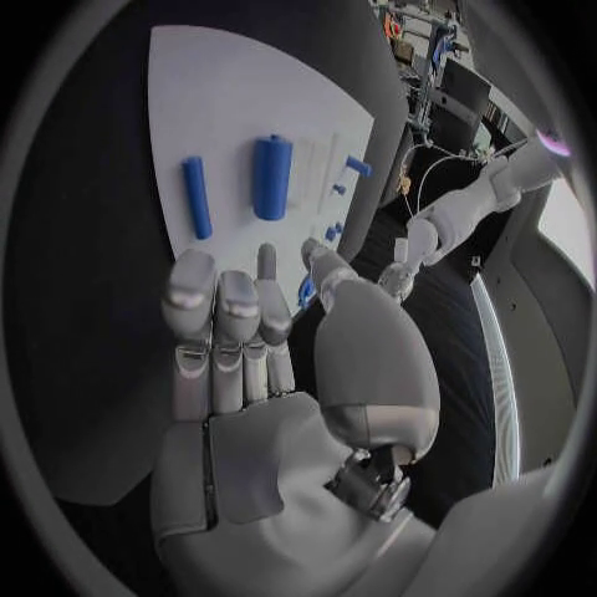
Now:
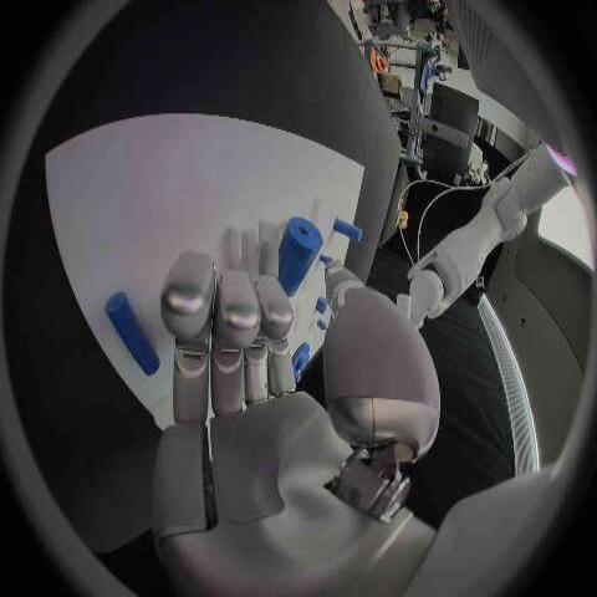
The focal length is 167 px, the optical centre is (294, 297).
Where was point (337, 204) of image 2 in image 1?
[350, 144]
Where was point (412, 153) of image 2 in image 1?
[419, 120]
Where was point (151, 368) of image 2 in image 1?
[201, 233]
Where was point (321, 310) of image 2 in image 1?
[330, 237]
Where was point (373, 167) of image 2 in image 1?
[382, 121]
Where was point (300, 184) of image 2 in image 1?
[325, 117]
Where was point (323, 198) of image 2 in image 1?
[341, 135]
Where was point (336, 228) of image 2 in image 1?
[348, 163]
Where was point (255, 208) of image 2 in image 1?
[293, 125]
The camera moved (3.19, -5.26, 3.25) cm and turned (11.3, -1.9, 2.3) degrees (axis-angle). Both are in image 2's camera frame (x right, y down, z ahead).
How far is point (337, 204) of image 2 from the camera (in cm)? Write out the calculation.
Match in image 1: (350, 144)
Lens distortion: too large to triangulate
Depth ≈ 23.9 cm
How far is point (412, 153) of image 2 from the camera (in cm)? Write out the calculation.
Match in image 1: (419, 120)
Lens distortion: too large to triangulate
Depth ≈ 80.0 cm
